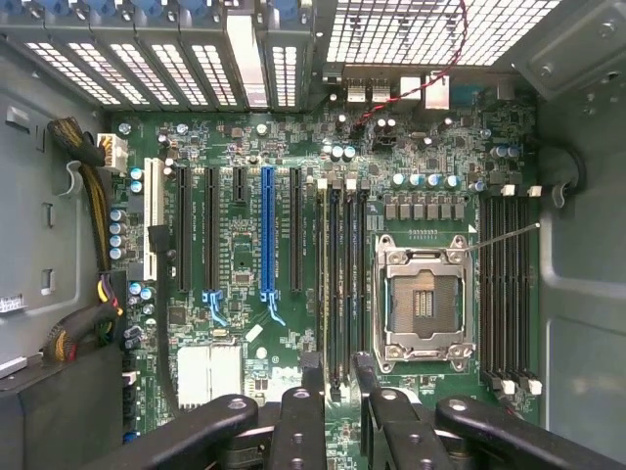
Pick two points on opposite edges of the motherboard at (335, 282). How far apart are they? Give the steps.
True span ≈ 30.4 cm
Endpoints: (129, 299), (536, 267)
Span in the image = √((536 − 129)² + (299 − 267)²) = 408 px
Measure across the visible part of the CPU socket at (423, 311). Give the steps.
True span ≈ 8.3 cm
Endpoints: (422, 248), (424, 361)
Span in the image = √((424 − 422)² + (361 − 248)²) = 113 px
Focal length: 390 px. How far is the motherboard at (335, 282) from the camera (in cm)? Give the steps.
Distance = focal length × true span ÷ span in the image = 390 × 30.4 ÷ 408 = 29.1 cm
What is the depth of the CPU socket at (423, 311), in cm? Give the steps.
Distance = focal length × true span ÷ span in the image = 390 × 8.3 ÷ 113 = 28.6 cm
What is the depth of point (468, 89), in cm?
28.4
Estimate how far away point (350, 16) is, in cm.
20.1
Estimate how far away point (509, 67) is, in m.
0.258
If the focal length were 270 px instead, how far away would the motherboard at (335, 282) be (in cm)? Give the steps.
Distance = focal length × true span ÷ span in the image = 270 × 30.4 ÷ 408 = 20.1 cm
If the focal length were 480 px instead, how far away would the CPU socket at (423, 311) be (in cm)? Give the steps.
Distance = focal length × true span ÷ span in the image = 480 × 8.3 ÷ 113 = 35.3 cm
